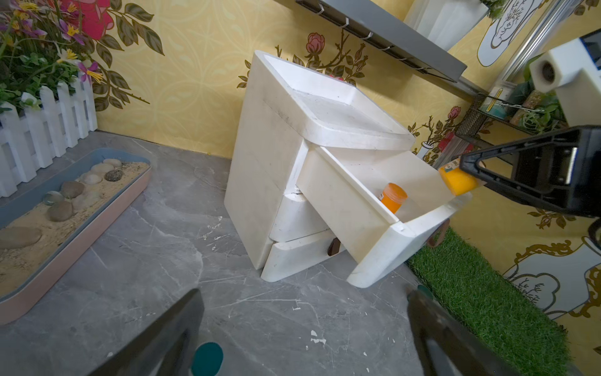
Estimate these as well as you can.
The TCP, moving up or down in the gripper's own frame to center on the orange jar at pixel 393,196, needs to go 9cm down.
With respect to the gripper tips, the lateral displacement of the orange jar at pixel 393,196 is 15cm to the right.
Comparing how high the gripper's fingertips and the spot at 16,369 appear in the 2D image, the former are higher.
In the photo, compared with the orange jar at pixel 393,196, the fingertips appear lower.
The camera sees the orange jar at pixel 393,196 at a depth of 35cm.
